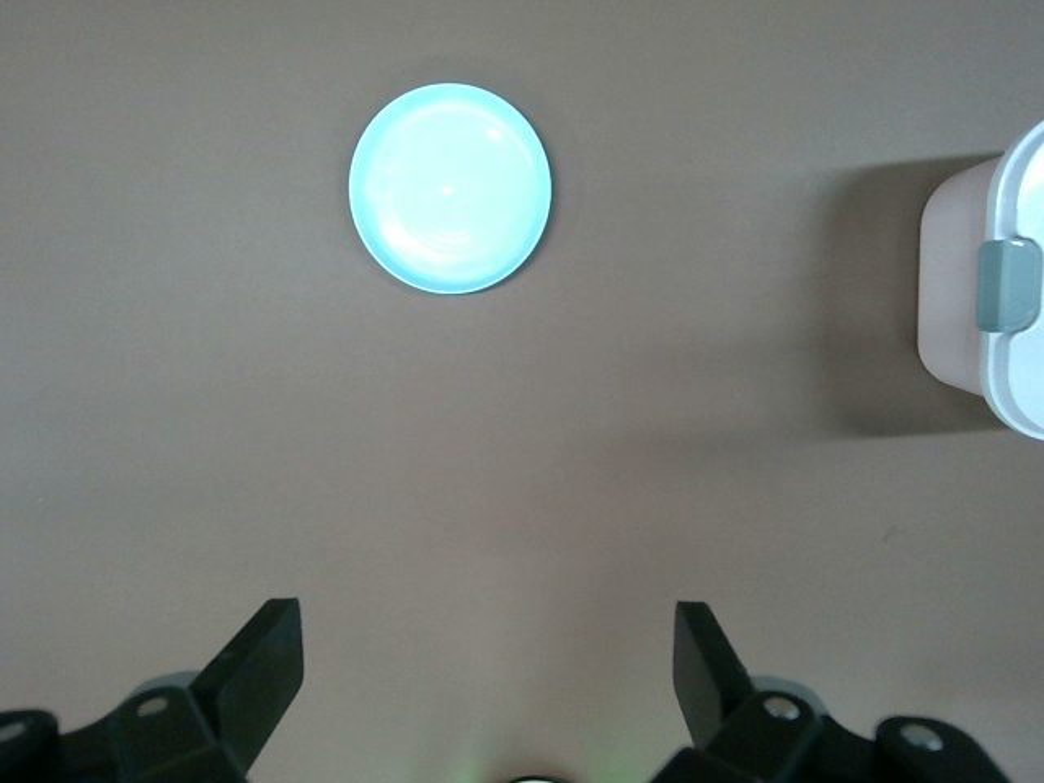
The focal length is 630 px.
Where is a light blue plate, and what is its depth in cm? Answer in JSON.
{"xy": [451, 172], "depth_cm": 58.8}
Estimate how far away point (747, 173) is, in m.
0.583
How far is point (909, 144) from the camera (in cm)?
57.4
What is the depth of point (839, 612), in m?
0.654
